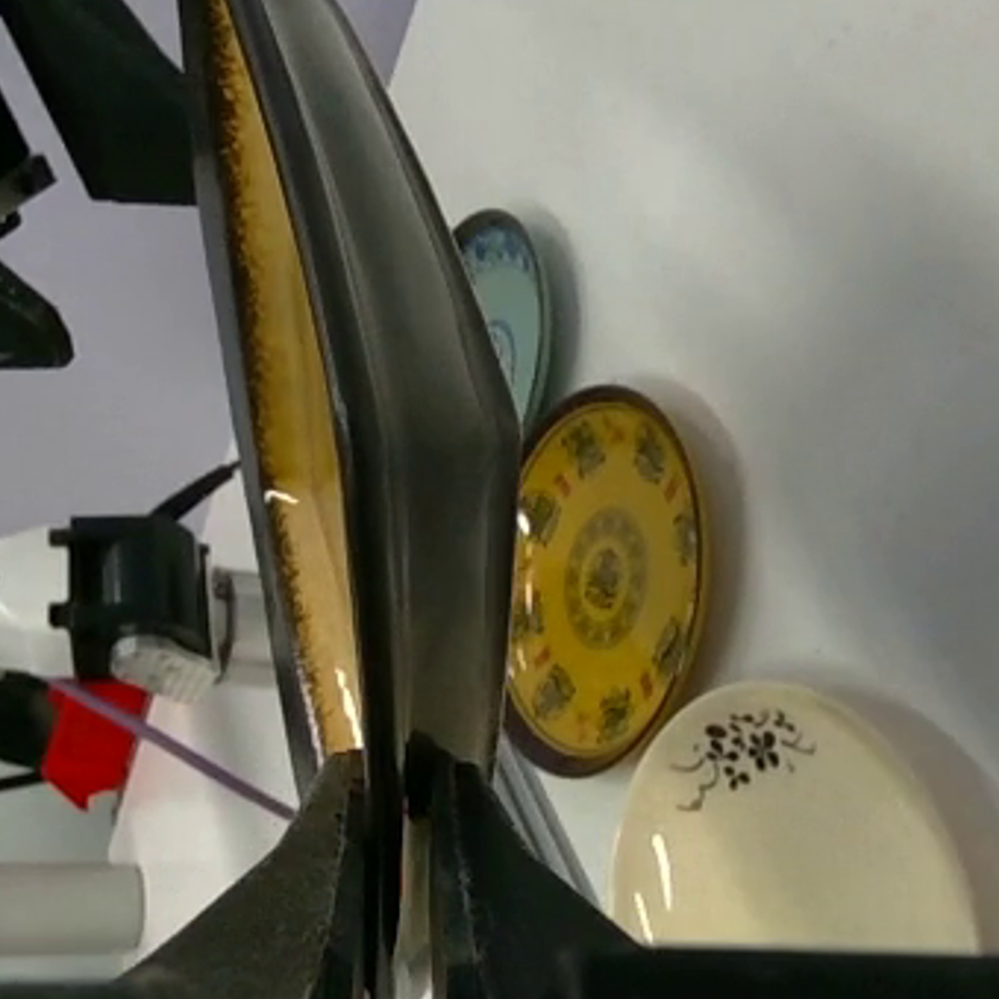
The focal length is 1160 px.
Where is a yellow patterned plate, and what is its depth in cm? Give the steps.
Location: (606, 580)
Opposite edges: (597, 770), (623, 389)
Size in the image = √((623 − 597)² + (770 − 389)²) = 382 px
Physical size ≈ 14.2 cm
Distance = focal length × physical size / size in the image = 1160 × 14.2 / 382 = 43.1 cm
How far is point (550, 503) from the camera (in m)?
0.483
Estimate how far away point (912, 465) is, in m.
0.324
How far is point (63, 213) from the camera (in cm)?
75.3
